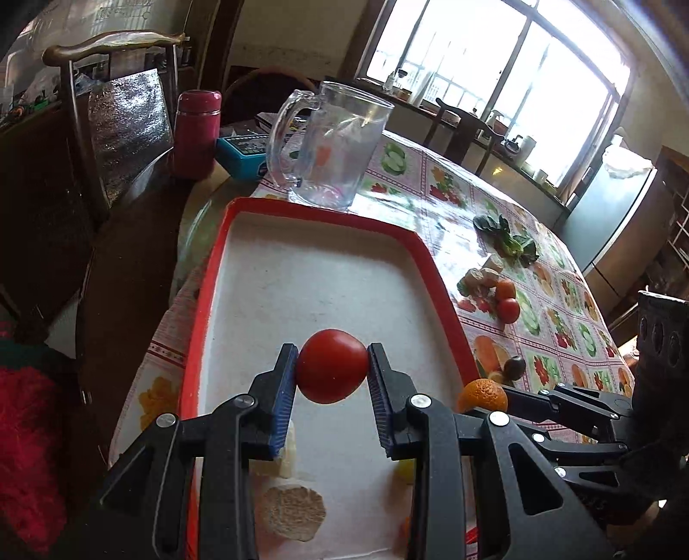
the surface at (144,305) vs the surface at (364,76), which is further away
The surface at (364,76).
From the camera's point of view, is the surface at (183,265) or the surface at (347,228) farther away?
The surface at (347,228).
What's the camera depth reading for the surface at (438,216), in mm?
403 millimetres.
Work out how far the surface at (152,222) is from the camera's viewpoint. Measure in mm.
261 millimetres.
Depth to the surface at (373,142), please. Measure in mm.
253 millimetres.
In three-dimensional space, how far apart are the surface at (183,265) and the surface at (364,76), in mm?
1712 millimetres.
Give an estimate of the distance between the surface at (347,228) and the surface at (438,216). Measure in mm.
211 millimetres.
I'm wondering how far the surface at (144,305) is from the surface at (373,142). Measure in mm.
277 millimetres.
